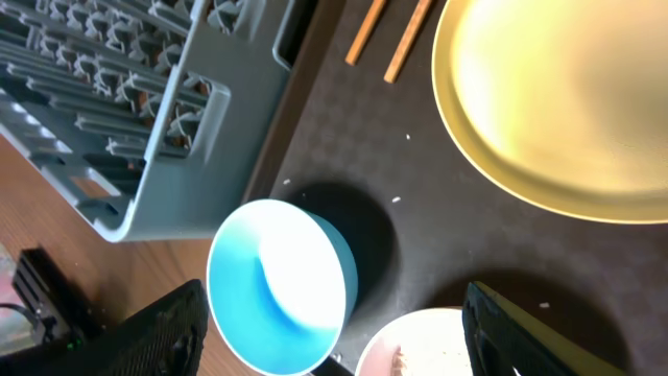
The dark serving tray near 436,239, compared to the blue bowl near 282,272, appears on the right side in the image.
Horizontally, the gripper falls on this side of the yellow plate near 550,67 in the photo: left
